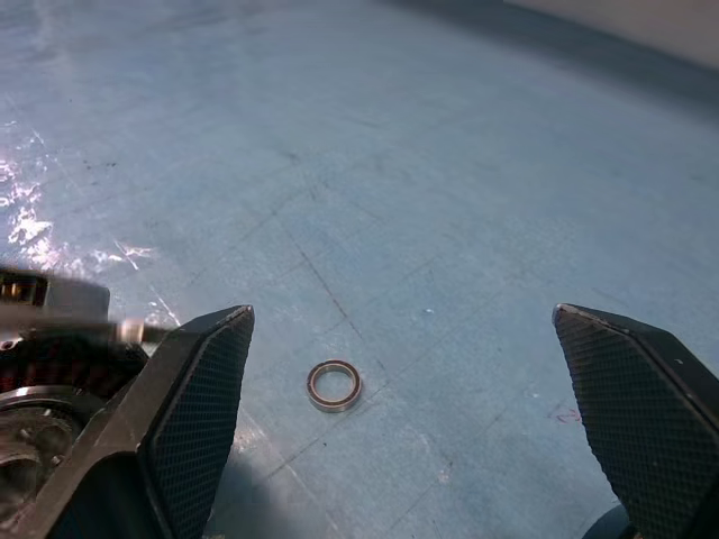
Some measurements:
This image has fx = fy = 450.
Estimate depth: the spot at [682, 346].
Answer: It's roughly 7.4 cm from the lens.
Estimate depth: the spot at [124, 440].
Answer: It's roughly 5.9 cm from the lens.
Estimate depth: the spot at [604, 228].
Answer: It's roughly 24.6 cm from the lens.
Estimate depth: the spot at [597, 243].
Answer: It's roughly 23.6 cm from the lens.
Estimate depth: the spot at [529, 168].
Answer: It's roughly 28.2 cm from the lens.
